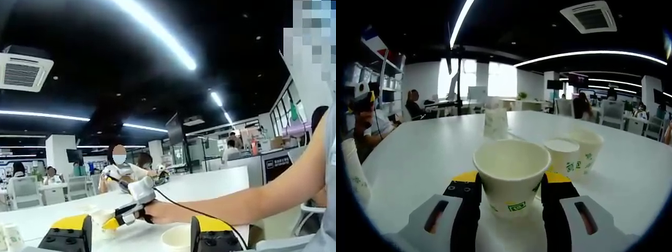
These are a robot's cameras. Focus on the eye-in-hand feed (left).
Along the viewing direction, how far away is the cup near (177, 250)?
The distance from the camera to the cup near (177, 250) is 0.5 feet.
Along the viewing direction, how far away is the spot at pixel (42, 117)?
The distance from the camera to the spot at pixel (42, 117) is 11.5 feet.
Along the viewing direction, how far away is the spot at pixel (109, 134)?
The distance from the camera to the spot at pixel (109, 134) is 18.2 feet.
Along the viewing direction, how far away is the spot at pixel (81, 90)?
The distance from the camera to the spot at pixel (81, 90) is 9.4 feet.
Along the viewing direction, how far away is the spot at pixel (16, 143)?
The distance from the camera to the spot at pixel (16, 143) is 12.9 feet.
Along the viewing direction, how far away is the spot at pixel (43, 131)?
The distance from the camera to the spot at pixel (43, 131) is 14.3 feet.
